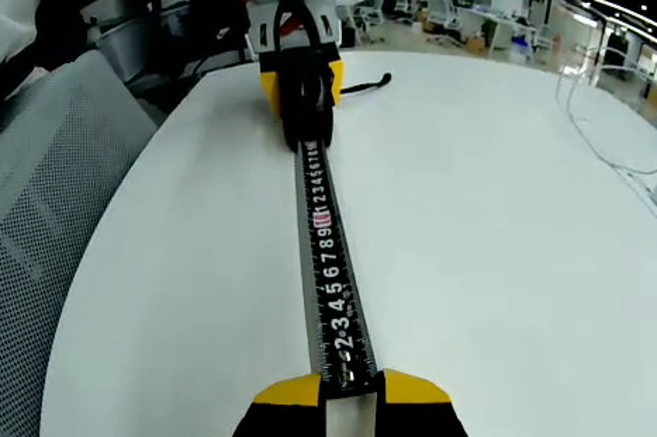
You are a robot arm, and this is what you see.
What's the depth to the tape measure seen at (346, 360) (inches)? 5 in
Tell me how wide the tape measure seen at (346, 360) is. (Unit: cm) 3 cm
